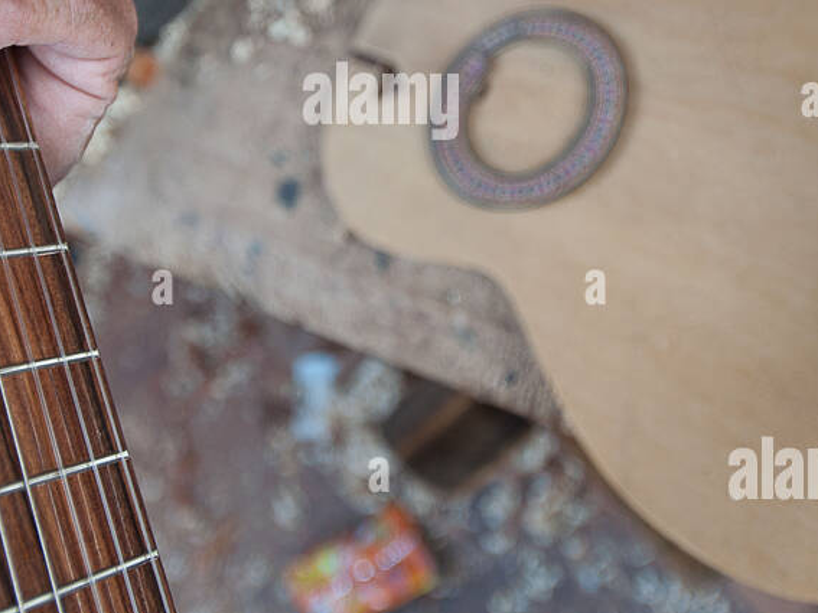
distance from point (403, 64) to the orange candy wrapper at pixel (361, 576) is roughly 0.373 m
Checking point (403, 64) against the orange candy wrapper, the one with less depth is point (403, 64).
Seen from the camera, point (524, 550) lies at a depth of 0.777 m.
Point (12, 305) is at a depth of 0.400 m.
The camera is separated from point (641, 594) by 0.749 m.
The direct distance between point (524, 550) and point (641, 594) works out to 0.077 m.
